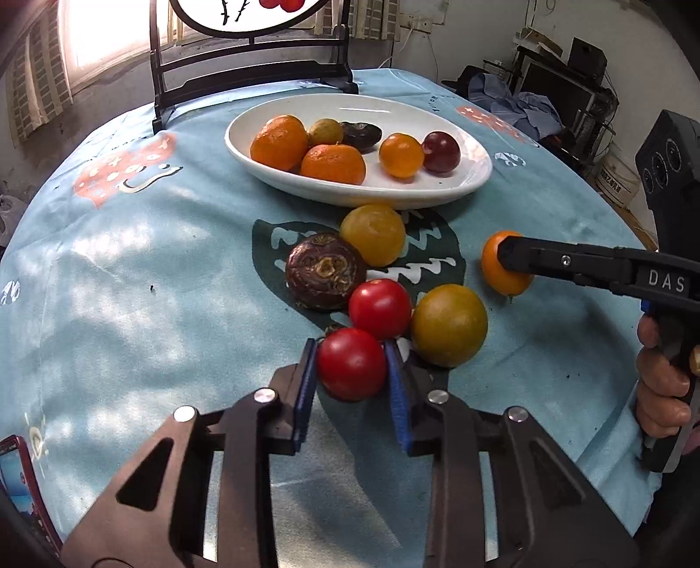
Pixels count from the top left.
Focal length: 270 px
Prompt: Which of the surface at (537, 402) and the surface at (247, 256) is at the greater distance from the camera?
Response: The surface at (247, 256).

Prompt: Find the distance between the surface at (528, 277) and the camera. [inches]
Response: 5 inches.

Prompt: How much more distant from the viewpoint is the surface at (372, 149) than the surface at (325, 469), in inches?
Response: 6 inches.

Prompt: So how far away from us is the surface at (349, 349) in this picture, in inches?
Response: 4 inches.

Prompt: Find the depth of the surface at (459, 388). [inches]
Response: 5 inches.

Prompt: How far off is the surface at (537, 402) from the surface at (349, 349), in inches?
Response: 5 inches.

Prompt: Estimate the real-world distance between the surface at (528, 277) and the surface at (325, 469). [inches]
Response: 6 inches.

